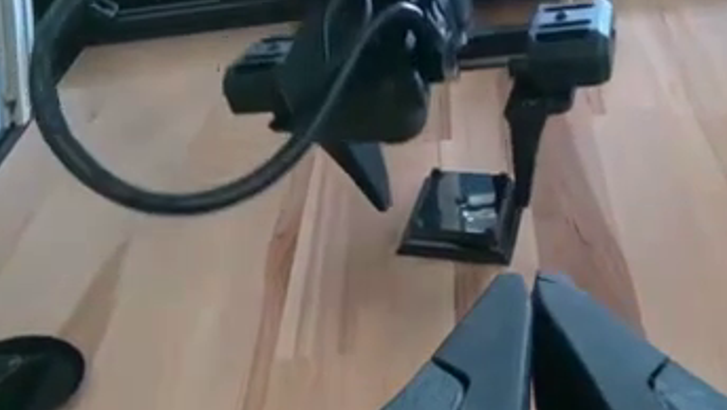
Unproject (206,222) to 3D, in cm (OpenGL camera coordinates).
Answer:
(-9.1, -1.0, -42.4)

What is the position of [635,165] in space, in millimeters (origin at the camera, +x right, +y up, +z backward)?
(159, 23, -381)

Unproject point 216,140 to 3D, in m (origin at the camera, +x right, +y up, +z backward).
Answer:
(-0.098, 0.044, -0.485)

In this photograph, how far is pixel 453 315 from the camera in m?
0.335

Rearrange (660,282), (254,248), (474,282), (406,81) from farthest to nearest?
(254,248) > (474,282) > (660,282) > (406,81)

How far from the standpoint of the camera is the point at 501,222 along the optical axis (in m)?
0.360

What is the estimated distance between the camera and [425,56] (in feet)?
0.918

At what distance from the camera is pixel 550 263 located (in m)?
0.345

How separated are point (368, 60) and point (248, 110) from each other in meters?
0.094

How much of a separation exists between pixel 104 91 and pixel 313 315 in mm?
310

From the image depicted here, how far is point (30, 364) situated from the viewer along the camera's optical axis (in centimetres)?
36.1

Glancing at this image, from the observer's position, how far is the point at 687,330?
0.298 m

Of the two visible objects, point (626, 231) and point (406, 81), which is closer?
point (406, 81)

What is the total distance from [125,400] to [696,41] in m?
0.421

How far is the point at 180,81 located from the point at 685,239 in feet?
1.292

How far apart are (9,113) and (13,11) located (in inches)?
3.05

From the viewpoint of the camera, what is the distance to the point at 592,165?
38.9cm

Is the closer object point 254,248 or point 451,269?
point 451,269

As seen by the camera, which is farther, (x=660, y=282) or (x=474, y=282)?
(x=474, y=282)

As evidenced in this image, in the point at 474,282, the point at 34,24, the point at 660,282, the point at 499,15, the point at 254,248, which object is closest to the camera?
the point at 660,282

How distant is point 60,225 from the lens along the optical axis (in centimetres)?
45.2

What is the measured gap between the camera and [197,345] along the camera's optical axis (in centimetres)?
35.9

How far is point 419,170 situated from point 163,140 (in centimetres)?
18.9
